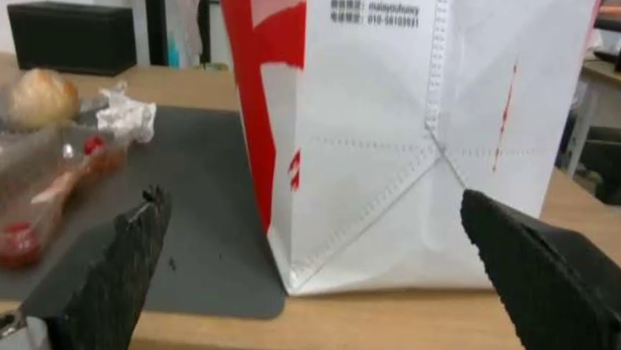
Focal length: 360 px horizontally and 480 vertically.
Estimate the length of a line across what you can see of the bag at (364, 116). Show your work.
Actual size ≈ 24.6 cm
Edge pixels: (242, 116), (566, 116)
Apparent size = 566 - 242 = 324 px
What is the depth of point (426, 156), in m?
0.26
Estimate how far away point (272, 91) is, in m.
0.26
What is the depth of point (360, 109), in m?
0.24
